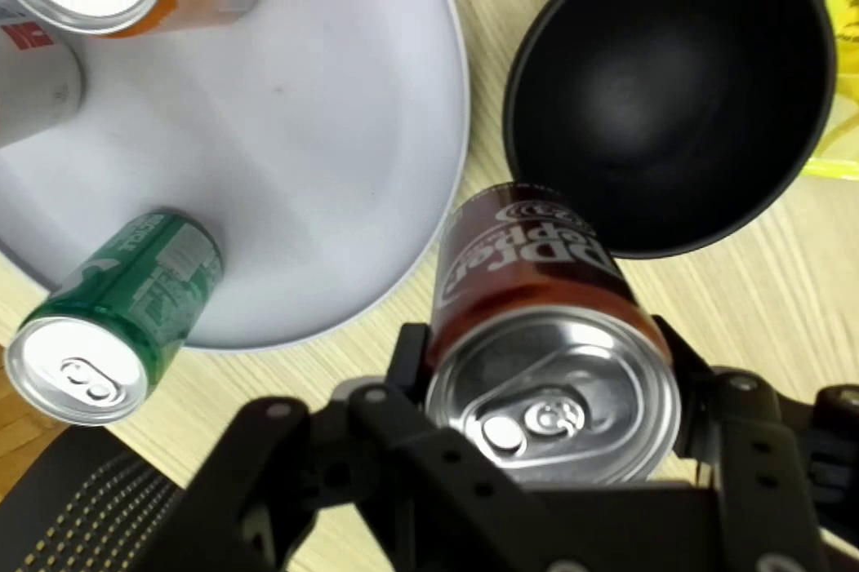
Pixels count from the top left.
The width across the green Sprite can located at x=130, y=303 works out to 5.5 cm.
The actual length of the green Sprite can located at x=130, y=303 is close to 11.1 cm.
Of the green Sprite can located at x=130, y=303 and the round grey plate located at x=317, y=164, the one sitting further away is the round grey plate.
The estimated depth of the black bowl located at x=668, y=122 from the camera is 27.5 cm.
